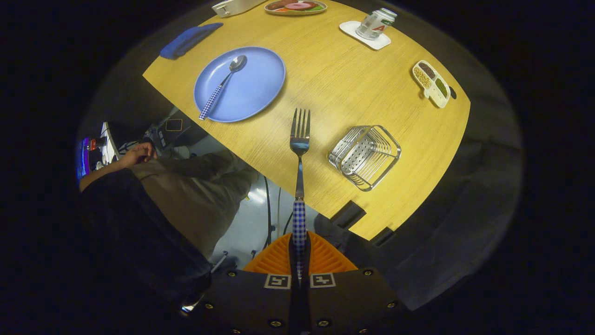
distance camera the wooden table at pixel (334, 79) 250 mm
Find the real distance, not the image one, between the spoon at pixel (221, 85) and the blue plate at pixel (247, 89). 56 mm
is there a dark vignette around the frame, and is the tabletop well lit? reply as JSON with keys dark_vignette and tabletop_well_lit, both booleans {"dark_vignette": true, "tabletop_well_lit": true}
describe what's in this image A wrist camera view of a gripper with orange fingers holding a fork over a light wooden table with a blue plate, a spoon, a wire basket and a few other items, while a person sits to the left.
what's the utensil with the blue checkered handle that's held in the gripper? a fork
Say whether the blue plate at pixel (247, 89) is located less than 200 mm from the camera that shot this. No
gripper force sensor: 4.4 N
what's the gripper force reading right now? The gripper force sensor reads 4.4 N.
